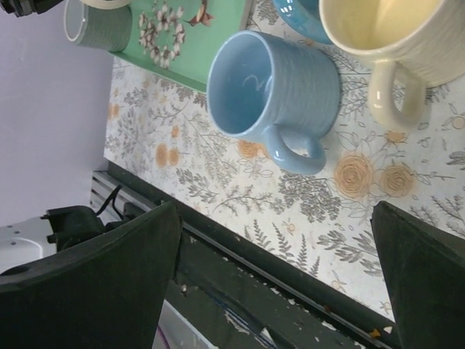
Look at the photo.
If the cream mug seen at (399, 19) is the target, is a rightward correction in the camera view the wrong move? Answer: no
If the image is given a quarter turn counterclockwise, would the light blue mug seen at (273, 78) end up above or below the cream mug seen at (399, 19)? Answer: below
